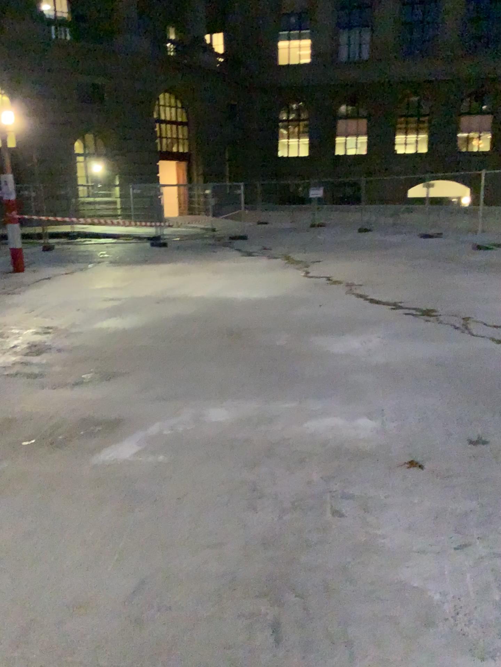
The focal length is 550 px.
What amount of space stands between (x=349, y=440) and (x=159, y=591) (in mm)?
1664

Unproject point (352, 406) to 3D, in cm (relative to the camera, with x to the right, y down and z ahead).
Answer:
(74, 58, 396)

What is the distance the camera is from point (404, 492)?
277cm

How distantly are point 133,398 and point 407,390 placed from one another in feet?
6.86

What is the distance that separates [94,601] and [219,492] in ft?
2.94

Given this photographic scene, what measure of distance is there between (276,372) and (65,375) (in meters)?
1.79

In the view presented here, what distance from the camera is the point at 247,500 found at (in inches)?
107

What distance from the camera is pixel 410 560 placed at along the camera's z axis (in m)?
2.25

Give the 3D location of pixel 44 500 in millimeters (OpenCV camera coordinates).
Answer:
(-1016, 864, 2734)

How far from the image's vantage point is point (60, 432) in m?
3.55

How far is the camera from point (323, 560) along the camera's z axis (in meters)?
2.25

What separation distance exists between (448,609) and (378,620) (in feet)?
0.88

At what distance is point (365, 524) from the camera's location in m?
2.50

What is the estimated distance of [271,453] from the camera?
324 centimetres

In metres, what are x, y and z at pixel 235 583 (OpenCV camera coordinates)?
(-0.06, 0.99, 2.11)

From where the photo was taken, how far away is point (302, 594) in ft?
6.75

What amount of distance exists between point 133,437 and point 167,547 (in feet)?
3.96

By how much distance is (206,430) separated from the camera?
3586 mm
